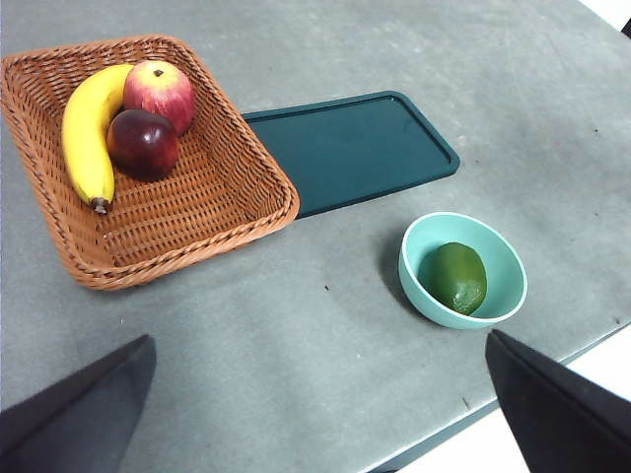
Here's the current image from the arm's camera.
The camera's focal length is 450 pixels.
Question: Give the pixel coordinates of the banana.
Answer: 87,129

Question: Compute the norm of the vector from the spot at 586,214 to the spot at 584,181. Say it as you would aloud.
Answer: Six centimetres

Question: Point to a bowl.
Answer: 505,301

